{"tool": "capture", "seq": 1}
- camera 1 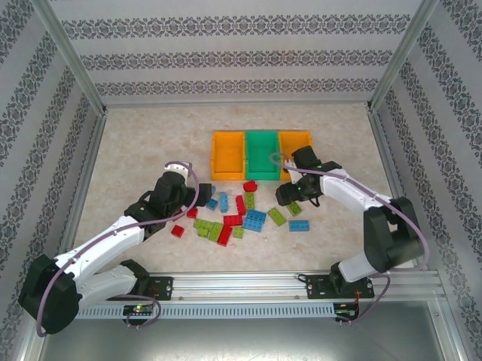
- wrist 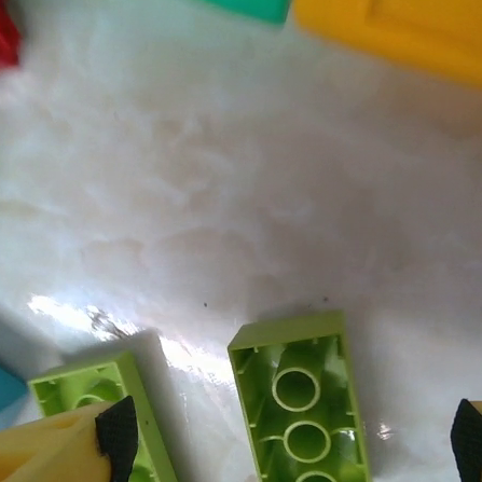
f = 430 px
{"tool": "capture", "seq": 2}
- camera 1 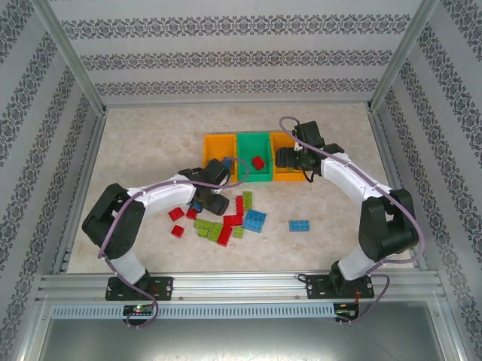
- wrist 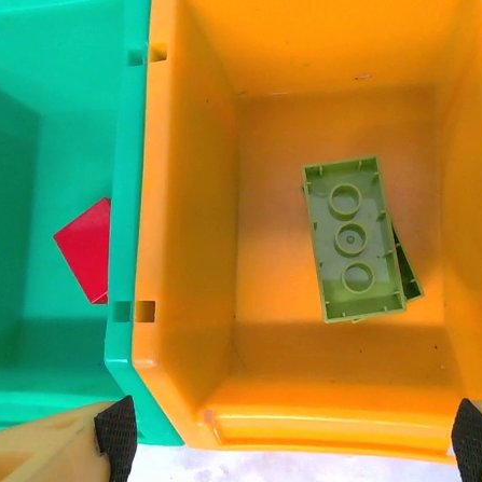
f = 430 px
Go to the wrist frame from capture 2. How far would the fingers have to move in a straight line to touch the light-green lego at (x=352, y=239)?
Estimated at 93 millimetres.
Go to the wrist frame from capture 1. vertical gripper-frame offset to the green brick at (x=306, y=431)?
Move 27 millimetres down.
